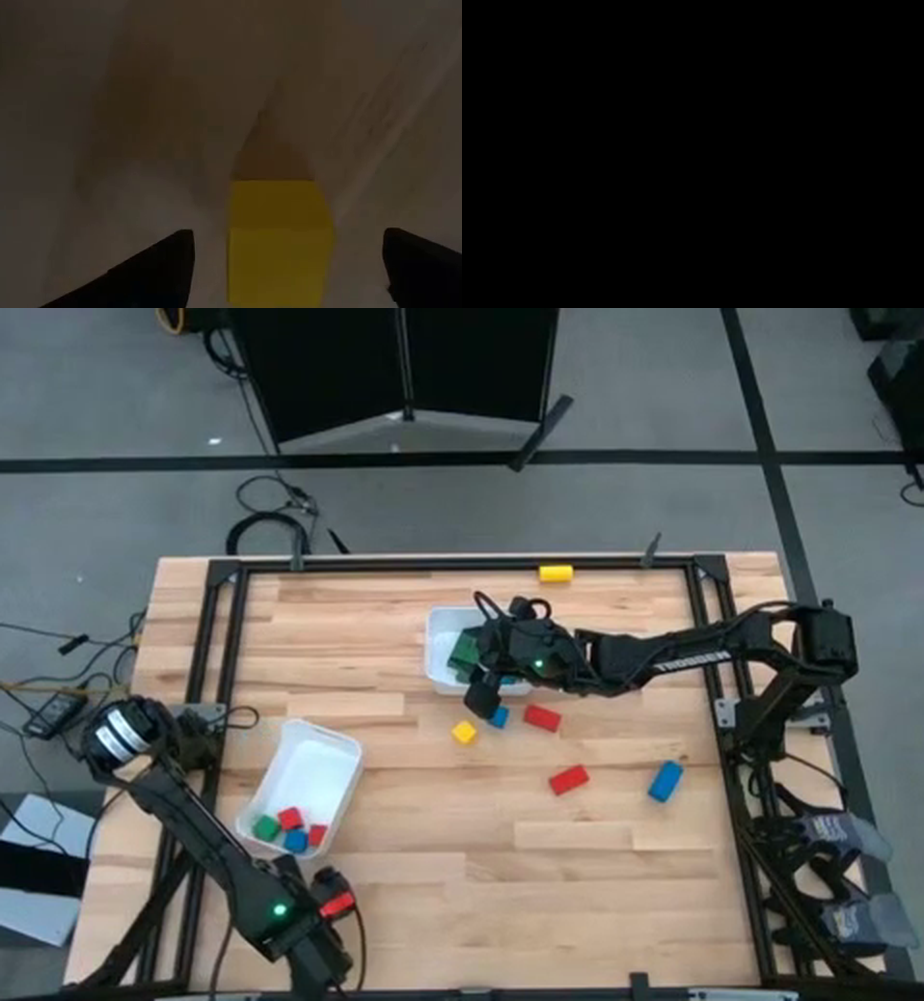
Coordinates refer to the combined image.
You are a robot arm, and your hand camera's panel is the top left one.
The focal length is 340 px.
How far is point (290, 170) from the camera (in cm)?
11.7
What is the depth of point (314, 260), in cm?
9.6
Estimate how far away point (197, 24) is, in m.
0.095
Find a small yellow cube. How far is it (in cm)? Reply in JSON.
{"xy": [278, 241], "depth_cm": 9.3}
